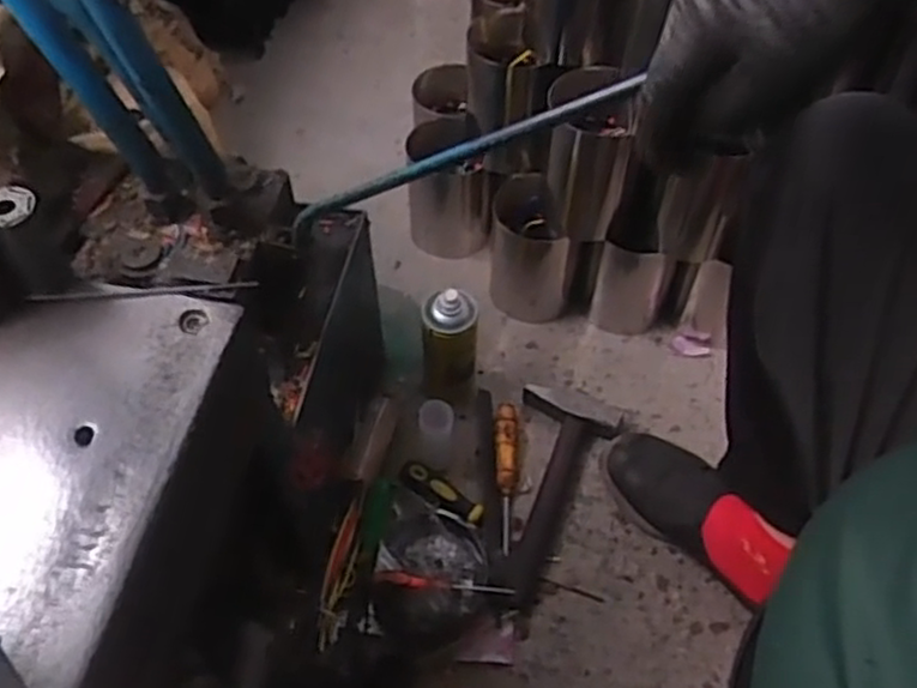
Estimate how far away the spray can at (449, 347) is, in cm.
98.4
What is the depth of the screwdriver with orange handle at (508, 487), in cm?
96.4
